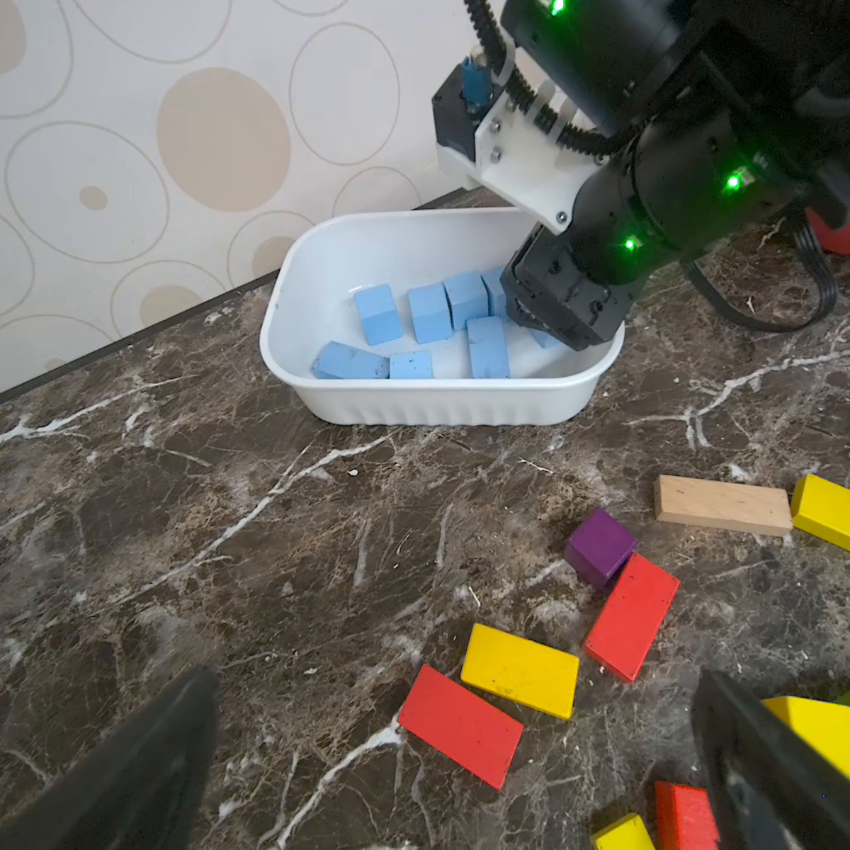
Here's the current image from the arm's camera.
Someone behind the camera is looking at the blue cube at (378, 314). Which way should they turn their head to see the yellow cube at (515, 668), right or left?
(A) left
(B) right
(B)

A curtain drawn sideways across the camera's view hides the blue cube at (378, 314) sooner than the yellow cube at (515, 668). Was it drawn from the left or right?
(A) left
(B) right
(A)

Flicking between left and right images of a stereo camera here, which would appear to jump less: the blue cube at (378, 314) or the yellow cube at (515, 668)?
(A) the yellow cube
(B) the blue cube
(B)

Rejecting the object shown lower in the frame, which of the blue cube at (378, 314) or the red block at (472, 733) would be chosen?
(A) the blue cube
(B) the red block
(A)

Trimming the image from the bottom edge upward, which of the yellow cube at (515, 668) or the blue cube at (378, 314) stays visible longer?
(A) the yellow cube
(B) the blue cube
(B)

